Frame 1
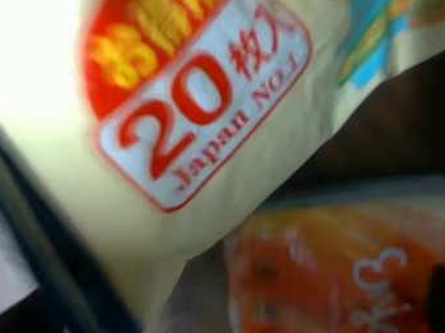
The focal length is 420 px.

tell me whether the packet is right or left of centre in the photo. right
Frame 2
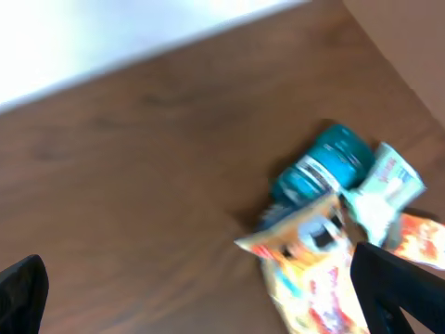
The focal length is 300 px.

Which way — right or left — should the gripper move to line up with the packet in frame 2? right
